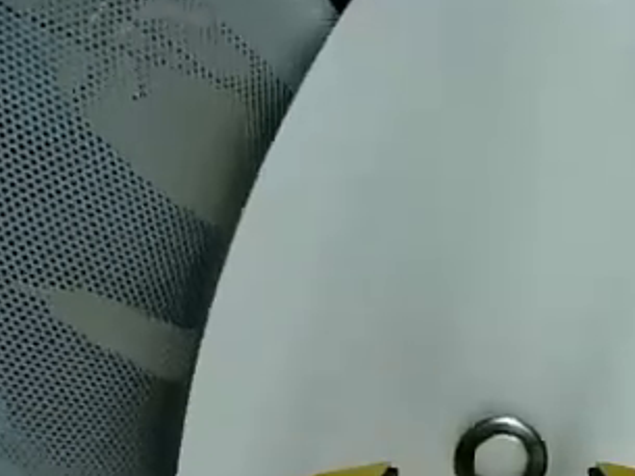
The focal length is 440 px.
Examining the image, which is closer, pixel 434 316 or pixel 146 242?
pixel 434 316

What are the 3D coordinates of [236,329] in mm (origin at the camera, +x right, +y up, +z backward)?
(-38, -39, -194)

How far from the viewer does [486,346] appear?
15.8 cm

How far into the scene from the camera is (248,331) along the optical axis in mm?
192

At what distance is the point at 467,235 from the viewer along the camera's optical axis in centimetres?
17.3

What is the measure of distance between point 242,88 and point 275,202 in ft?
0.237

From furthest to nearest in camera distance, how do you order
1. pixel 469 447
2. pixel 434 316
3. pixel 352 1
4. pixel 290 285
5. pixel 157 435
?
pixel 352 1 > pixel 157 435 > pixel 290 285 > pixel 434 316 > pixel 469 447

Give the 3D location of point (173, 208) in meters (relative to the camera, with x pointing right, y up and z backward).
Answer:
(-0.076, 0.016, -0.221)

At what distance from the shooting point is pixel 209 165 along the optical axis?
230 millimetres

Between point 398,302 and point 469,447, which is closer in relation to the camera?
point 469,447

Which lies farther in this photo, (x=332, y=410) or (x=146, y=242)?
(x=146, y=242)

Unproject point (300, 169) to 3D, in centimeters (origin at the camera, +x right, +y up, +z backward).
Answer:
(-0.9, 3.2, -20.8)

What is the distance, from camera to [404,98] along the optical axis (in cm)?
20.3

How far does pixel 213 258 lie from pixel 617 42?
0.817 ft

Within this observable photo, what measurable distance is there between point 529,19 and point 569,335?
0.558ft

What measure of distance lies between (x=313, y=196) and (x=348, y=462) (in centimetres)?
11.5

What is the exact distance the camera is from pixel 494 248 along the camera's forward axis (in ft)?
0.552

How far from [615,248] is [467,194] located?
68 millimetres

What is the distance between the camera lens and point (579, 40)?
0.187 m

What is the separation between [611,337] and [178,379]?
8.39 inches

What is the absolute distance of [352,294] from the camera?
0.181m

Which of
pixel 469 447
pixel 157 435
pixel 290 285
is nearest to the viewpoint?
pixel 469 447

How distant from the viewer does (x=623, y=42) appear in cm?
17.9
